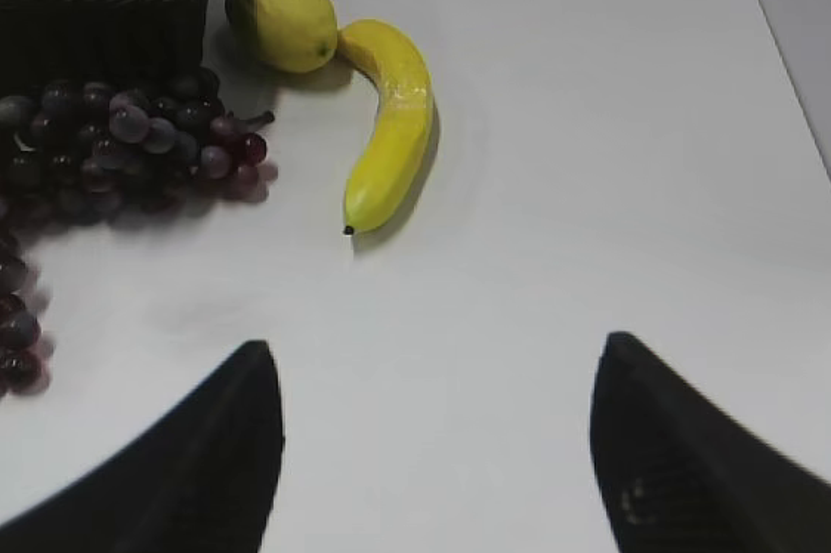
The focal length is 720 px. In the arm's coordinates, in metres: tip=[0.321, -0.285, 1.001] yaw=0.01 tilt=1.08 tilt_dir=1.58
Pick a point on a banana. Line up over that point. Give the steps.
Banana: pixel (391, 126)
Going straight down, the gripper lands: below the image
Error right in the image ≈ -0.023 m
Error up in the image ≈ 0.267 m
Image right, in the arm's axes = (cos(yaw), sin(yaw)) = (cos(0.01), sin(0.01)) = (1.000, 0.010)
Image up, in the arm's axes = (-sin(yaw), cos(yaw)) = (-0.010, 1.000)
Move = error right · image right + error up · image up = -0.023 · (1.000, 0.010) + 0.267 · (-0.010, 1.000) = (-0.026, 0.267) m
Goal = tip + move = (0.321, -0.285) + (-0.026, 0.267) = (0.295, -0.018) m
Distance to move = √((-0.026)² + 0.267²) = 0.268 m
Lined up before moving (within 0.02 m)? 0.268 ≥ 0.02, so no
